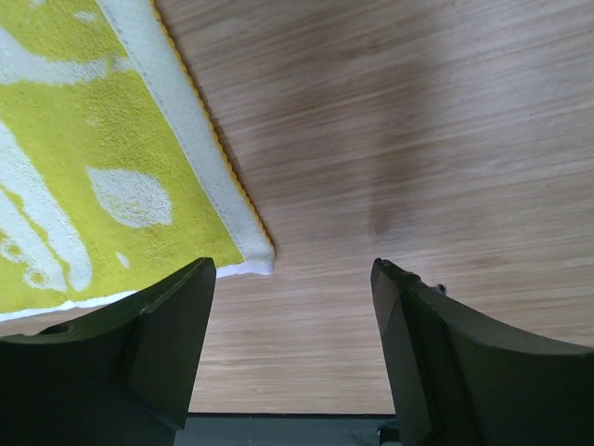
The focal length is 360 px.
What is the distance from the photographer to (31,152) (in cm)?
15.9

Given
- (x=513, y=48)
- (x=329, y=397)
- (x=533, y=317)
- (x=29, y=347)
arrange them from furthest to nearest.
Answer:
(x=329, y=397) → (x=533, y=317) → (x=513, y=48) → (x=29, y=347)

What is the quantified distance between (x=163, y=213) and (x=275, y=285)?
0.064 metres

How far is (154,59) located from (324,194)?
0.258 ft

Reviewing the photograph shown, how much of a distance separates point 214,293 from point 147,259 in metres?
0.039

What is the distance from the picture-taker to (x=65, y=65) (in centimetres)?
13.2

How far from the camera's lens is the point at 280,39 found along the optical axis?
4.56 inches

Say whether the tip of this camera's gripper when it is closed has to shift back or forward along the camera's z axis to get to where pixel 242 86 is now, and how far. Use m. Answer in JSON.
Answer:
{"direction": "back", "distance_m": 0.022}

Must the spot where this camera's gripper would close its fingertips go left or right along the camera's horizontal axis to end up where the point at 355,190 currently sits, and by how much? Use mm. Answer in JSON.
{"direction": "right", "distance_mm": 26}

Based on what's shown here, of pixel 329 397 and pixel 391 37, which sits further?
pixel 329 397

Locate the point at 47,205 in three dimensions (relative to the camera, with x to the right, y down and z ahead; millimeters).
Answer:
(-123, -8, 177)

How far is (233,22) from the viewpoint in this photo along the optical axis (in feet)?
0.378

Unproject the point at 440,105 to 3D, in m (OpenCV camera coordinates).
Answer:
(0.047, -0.039, 0.120)

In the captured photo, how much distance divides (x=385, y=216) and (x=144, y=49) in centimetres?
10.8

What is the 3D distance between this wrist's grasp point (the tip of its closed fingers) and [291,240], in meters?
0.018

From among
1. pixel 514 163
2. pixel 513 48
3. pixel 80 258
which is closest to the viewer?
pixel 513 48

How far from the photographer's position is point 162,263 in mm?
186

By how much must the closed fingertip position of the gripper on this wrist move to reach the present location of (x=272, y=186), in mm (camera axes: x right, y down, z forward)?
(-8, -33, 0)

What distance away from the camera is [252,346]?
218mm

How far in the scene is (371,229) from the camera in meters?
0.154

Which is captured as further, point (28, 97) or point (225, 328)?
point (225, 328)

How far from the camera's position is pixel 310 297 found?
0.606ft

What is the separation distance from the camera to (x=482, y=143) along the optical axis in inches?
4.91

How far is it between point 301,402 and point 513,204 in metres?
0.190

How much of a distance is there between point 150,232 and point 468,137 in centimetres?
14.4

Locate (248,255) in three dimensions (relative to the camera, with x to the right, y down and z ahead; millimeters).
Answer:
(-23, 15, 169)

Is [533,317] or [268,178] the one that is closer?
[268,178]
